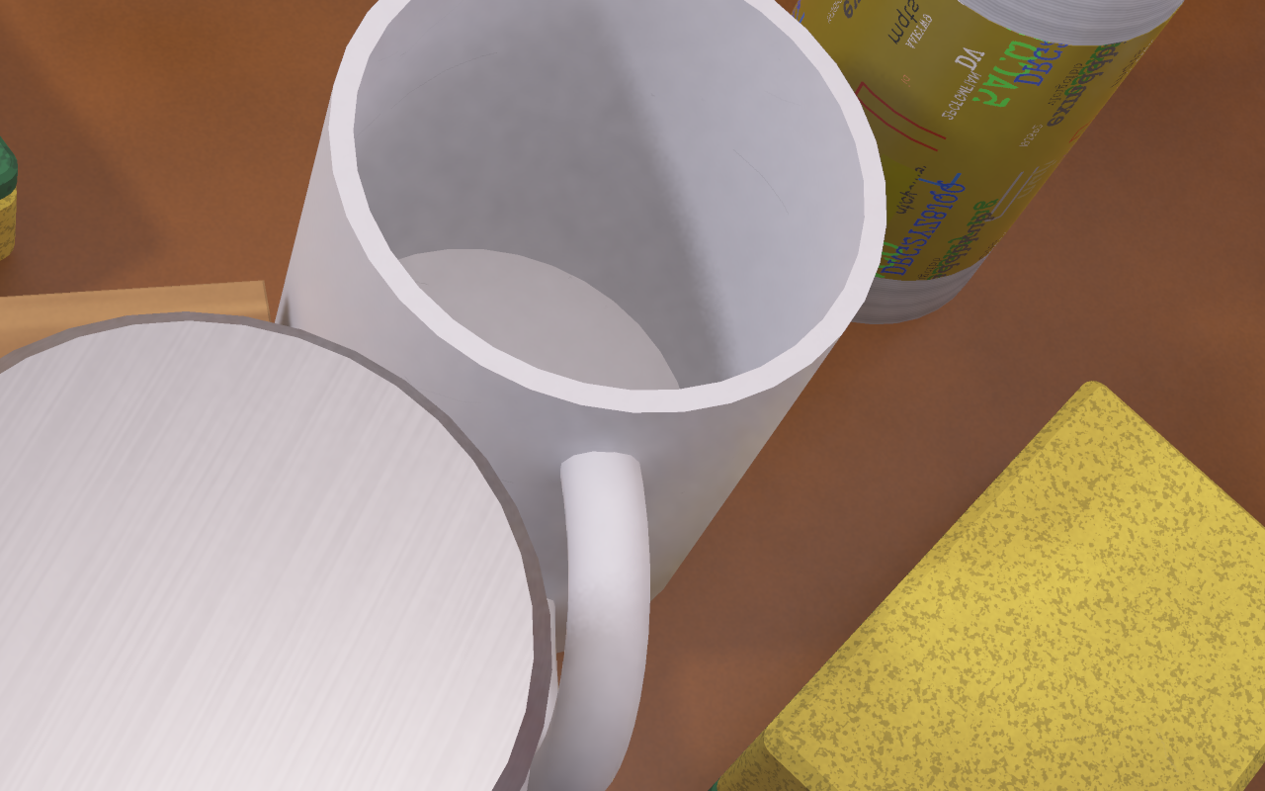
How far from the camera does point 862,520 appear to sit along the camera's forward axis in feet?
1.191

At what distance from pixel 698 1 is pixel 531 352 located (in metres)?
0.075

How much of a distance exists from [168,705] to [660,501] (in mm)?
127

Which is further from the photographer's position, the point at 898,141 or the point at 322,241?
the point at 898,141

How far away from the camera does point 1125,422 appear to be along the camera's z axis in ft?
1.132

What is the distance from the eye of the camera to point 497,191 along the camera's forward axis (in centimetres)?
34.8

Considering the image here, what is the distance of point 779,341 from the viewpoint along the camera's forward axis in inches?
12.49

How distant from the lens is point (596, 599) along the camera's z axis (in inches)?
10.44

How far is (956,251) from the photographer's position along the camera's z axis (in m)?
0.363

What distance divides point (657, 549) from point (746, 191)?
0.053 m

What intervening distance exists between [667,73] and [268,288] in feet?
0.257

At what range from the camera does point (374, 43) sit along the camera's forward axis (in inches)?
11.01

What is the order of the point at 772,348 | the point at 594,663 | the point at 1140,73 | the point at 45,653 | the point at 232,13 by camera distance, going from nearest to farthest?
1. the point at 45,653
2. the point at 594,663
3. the point at 772,348
4. the point at 232,13
5. the point at 1140,73

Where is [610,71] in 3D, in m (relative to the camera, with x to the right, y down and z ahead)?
(-0.003, -0.046, 0.320)

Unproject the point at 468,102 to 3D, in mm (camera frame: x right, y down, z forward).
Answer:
(-24, -42, 323)

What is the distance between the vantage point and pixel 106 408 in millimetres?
182
